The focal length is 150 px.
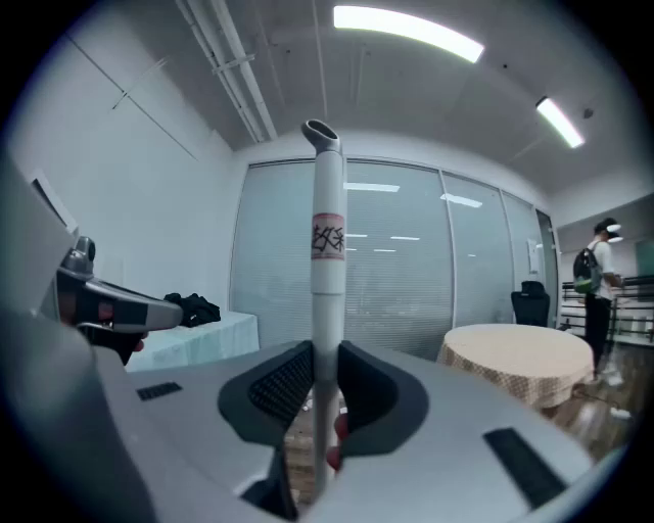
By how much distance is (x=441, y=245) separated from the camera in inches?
52.18

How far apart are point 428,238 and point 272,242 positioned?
1.502 m

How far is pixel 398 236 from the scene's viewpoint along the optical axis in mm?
1354

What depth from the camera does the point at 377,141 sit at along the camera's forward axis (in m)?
1.477

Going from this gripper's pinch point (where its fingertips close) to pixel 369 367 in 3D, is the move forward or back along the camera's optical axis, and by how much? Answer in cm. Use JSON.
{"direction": "back", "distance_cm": 3.4}

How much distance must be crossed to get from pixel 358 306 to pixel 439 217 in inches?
49.01

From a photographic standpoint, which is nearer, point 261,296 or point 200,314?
point 200,314

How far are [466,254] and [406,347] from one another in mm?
1136

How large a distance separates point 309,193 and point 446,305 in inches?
68.22

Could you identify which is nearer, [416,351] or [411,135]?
[416,351]

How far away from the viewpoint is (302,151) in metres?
1.470

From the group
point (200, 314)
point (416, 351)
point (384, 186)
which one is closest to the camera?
point (200, 314)

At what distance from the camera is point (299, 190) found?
4.721ft

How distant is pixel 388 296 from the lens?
1.299 meters

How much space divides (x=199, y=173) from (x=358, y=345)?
1.863m

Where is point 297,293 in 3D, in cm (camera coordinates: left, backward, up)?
(26.6, -133.0, -26.6)

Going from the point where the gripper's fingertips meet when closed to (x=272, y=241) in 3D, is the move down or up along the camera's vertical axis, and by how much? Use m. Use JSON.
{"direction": "up", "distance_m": 0.259}

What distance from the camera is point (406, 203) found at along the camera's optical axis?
1.388 meters

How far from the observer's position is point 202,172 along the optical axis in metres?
1.140

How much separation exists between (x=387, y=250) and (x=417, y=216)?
495 mm

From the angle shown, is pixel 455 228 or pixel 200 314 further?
pixel 455 228

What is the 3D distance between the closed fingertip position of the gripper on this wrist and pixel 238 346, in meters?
1.242

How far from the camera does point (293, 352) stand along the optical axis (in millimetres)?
86

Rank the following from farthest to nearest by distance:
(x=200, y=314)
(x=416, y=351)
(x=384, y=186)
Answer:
(x=384, y=186)
(x=416, y=351)
(x=200, y=314)

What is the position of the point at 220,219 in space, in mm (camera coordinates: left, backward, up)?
(1150, -1419, 475)

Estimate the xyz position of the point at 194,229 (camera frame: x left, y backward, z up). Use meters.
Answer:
(1.233, -1.149, 0.317)

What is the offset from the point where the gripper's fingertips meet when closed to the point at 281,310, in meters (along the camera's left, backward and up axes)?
(0.408, -1.208, -0.362)
